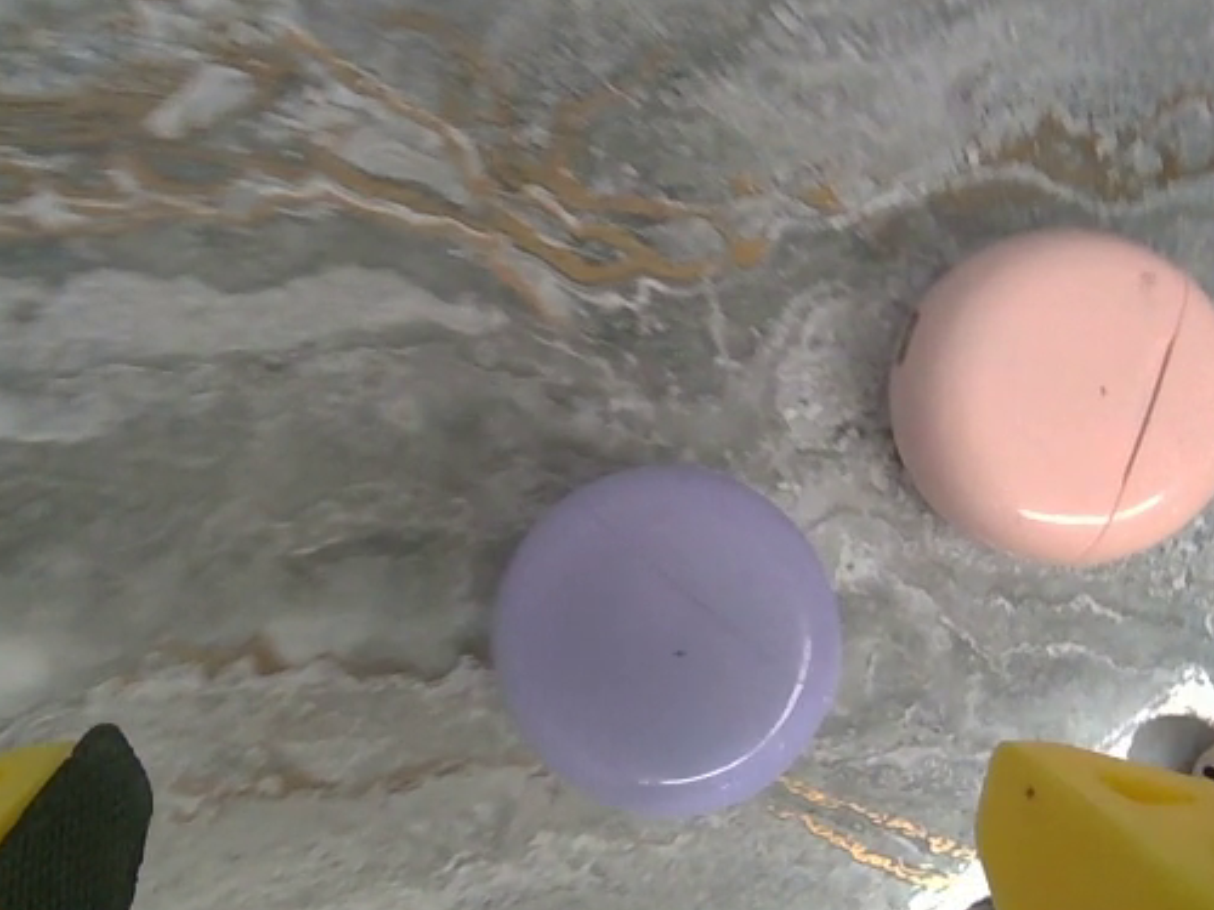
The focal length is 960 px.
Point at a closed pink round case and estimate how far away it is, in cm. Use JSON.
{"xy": [1069, 394], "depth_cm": 13.3}
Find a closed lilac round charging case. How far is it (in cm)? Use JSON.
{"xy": [666, 637], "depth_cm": 13.2}
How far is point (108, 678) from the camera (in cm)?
14.5
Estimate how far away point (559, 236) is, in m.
0.151
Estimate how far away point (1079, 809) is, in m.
0.075
